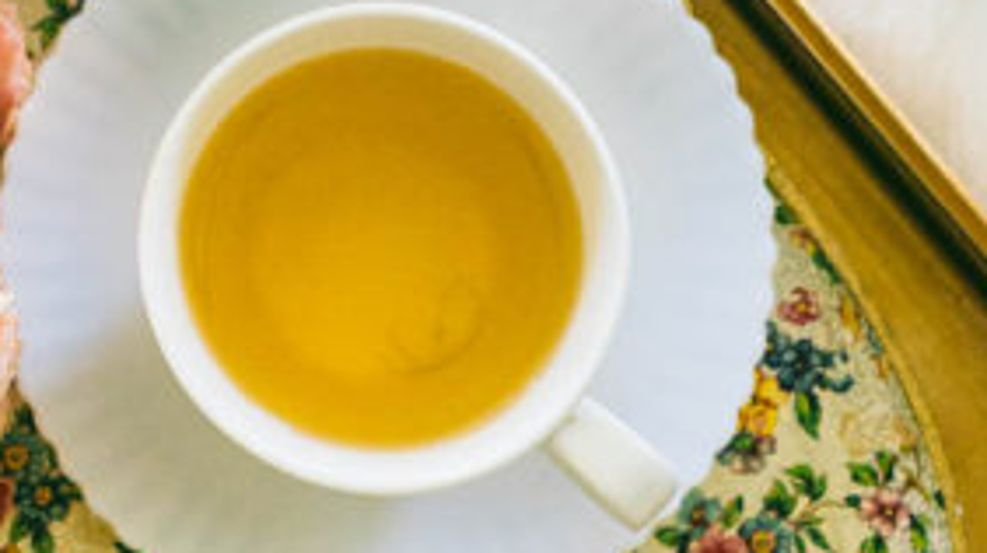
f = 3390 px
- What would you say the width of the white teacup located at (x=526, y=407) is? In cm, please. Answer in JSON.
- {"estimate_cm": 9.7}
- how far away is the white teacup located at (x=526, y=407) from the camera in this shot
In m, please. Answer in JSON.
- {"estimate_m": 0.677}
